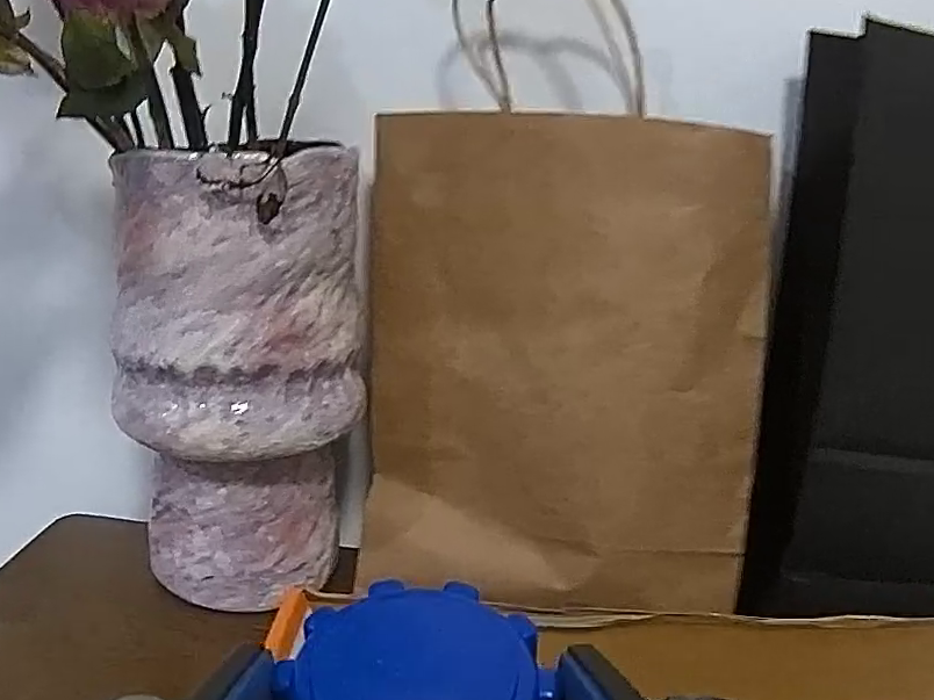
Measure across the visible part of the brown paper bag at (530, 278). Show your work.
Actual span ≈ 20.0 cm
Opposite edges: (372, 272), (766, 287)
Apparent span = √((766 - 372)² + (287 - 272)²) = 394 px
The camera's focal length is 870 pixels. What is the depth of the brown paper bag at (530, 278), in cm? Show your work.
Depth = focal length × actual span / apparent span = 870 × 20.0 / 394 = 44.2 cm
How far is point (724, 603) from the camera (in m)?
0.43
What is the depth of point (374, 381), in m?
0.46
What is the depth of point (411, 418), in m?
0.45
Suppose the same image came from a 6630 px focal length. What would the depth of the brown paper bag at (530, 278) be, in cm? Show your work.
Depth = focal length × actual span / apparent span = 6630 × 20.0 / 394 = 336.5 cm
